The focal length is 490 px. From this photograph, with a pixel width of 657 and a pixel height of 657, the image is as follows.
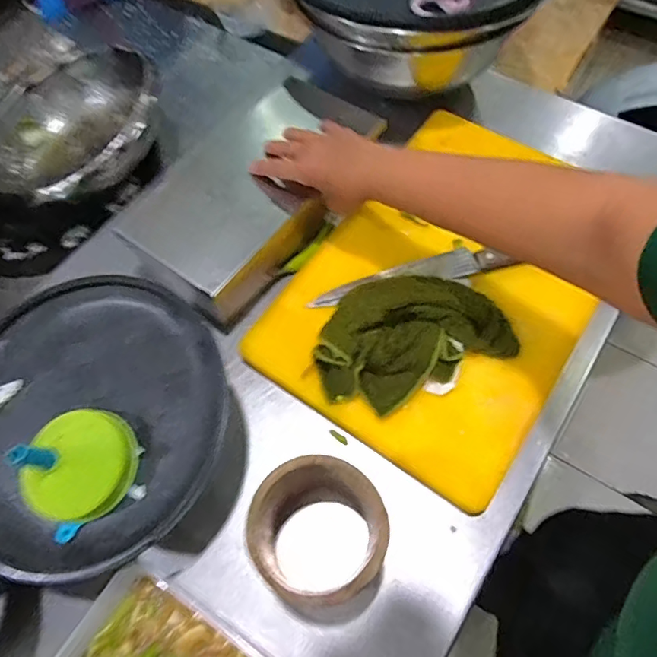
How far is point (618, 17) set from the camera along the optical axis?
6.836 ft

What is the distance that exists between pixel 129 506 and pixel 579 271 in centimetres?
38.6

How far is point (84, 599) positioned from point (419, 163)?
1.619 ft

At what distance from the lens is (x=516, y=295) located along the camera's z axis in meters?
0.543

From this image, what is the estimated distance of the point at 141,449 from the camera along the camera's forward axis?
0.408m

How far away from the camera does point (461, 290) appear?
52.4cm

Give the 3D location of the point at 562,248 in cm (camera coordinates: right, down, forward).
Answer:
(16.6, -5.7, 34.6)

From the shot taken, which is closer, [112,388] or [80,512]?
[80,512]

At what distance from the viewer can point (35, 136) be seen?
769 mm

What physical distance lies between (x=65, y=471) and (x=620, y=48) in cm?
276.7

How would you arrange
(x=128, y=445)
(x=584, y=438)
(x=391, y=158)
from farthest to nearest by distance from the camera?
1. (x=584, y=438)
2. (x=391, y=158)
3. (x=128, y=445)

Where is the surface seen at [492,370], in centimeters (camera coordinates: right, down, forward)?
(16.9, 4.4, 50.5)

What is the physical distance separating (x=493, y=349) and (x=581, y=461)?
1.062 metres

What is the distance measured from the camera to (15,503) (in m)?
0.397

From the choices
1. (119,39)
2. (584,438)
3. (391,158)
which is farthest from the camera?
(584,438)

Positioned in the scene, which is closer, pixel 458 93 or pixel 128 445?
pixel 128 445

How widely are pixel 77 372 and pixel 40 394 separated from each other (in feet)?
0.122

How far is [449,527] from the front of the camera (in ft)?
1.531

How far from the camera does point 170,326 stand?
0.422 metres

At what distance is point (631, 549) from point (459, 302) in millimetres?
298

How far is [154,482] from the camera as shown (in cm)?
39.7

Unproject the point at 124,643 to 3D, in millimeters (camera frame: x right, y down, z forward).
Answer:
(-168, 259, 401)

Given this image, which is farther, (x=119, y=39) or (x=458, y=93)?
(x=119, y=39)
